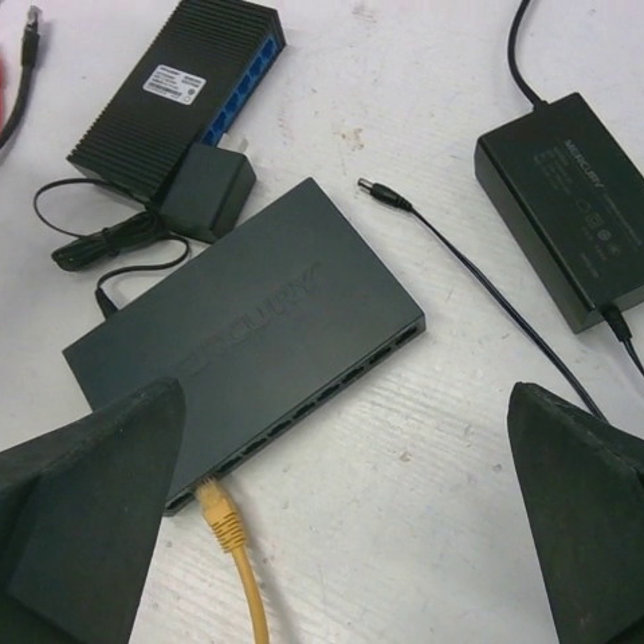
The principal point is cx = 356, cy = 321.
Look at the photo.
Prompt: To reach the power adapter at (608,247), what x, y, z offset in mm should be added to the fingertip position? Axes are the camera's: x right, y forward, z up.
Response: (116, 111, 51)

